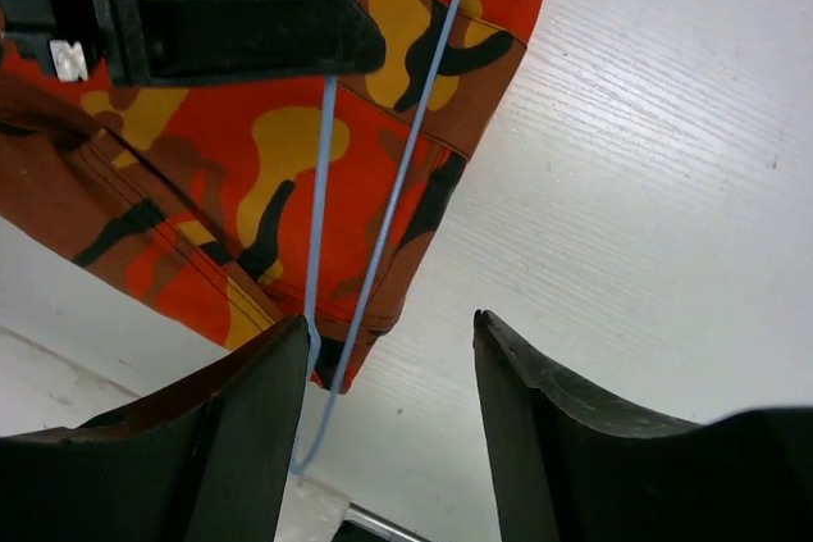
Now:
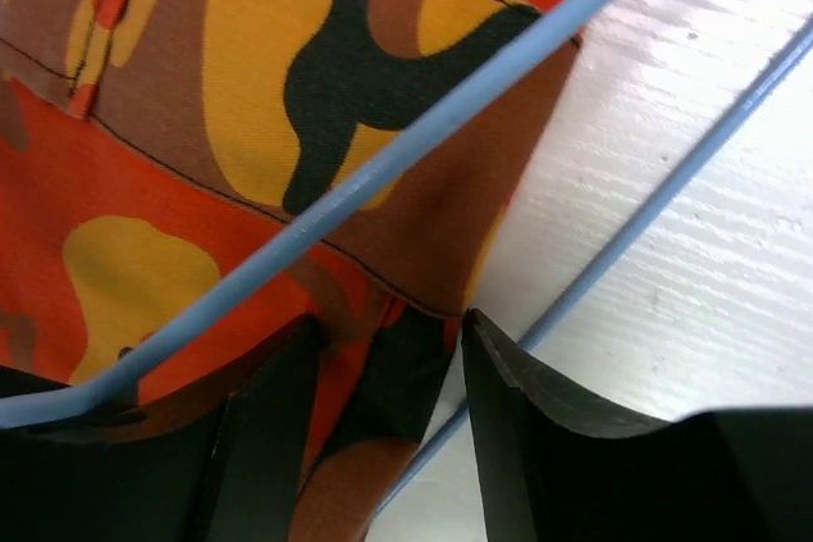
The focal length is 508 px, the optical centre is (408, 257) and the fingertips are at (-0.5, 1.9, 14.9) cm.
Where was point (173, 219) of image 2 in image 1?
[334, 109]
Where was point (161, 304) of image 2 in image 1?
[314, 154]
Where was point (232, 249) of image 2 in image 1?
[364, 126]
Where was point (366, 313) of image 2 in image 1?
[426, 164]
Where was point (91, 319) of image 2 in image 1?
[264, 165]
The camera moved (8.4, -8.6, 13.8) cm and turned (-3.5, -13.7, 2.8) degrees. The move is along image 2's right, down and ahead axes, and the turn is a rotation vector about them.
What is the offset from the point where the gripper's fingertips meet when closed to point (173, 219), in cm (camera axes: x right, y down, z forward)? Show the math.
Same point in image 1: (334, 109)
Lens distortion: small
Without the rotation = (334, 109) rotated by (3.5, 13.7, -2.8) degrees = (448, 77)
Parallax in x = 448 − 173 = 275 px
Pixels from centre = 448 − 408 = 40 px
Depth = (focal length × move right − pixels from centre × move ahead) / parallax = (508 × 8.4 − 40 × 13.8) / 275 = (4267.2 − 552) / 275 = 3715.2 / 275 = 13.5 cm
Right of the camera = (x − centre x) × depth / focal length = (173 − 408) × 13.5 / 508 = -6.2 cm
Down from the camera = (y − centre y) × depth / focal length = (219 − 257) × 13.5 / 508 = -1.0 cm
From the fingertips = (right, down, depth) − fingertips = (-6.2, -1.0, 13.5) − (-0.5, 1.9, 14.9) = (-5.7, -2.9, -1.4) cm
Is that point where the fingertips would close? no
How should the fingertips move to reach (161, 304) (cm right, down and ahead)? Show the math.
Same point in image 1: (314, 154)
Lens distortion: small
Without the rotation = (314, 154) rotated by (3.5, 13.7, -2.8) degrees = (430, 125)
Parallax in x = 430 − 161 = 269 px
Pixels from centre = 430 − 408 = 22 px
Depth = (focal length × move right − pixels from centre × move ahead) / parallax = (508 × 8.4 − 22 × 13.8) / 269 = (4267.2 − 303.6) / 269 = 3963.6 / 269 = 14.7 cm
Right of the camera = (x − centre x) × depth / focal length = (161 − 408) × 14.7 / 508 = -7.1 cm
Down from the camera = (y − centre y) × depth / focal length = (304 − 257) × 14.7 / 508 = 1.4 cm
From the fingertips = (right, down, depth) − fingertips = (-7.1, 1.4, 14.7) − (-0.5, 1.9, 14.9) = (-6.6, -0.5, -0.2) cm
Is that point where the fingertips would close? no
